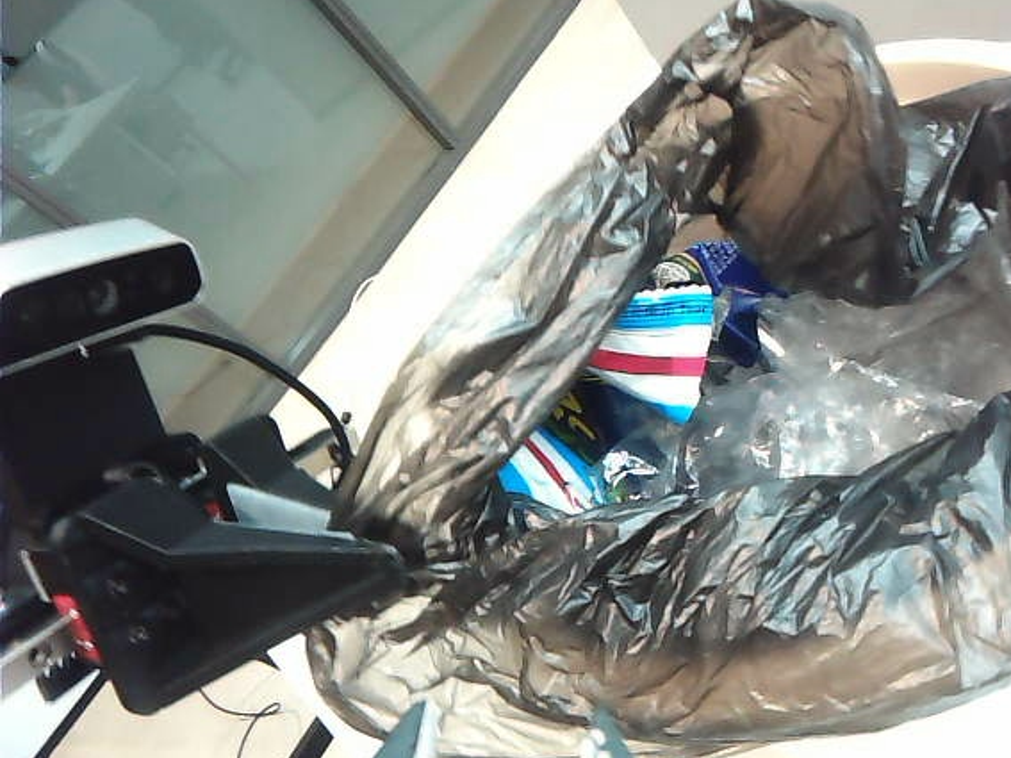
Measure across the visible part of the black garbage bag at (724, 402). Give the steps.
Actual span ≈ 17.3 cm
Edge pixels: (724, 11), (724, 751)
Span in pixels = 751 − 11 = 740 px
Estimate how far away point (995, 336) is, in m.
0.220
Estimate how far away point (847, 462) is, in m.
0.229
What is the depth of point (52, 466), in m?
0.213
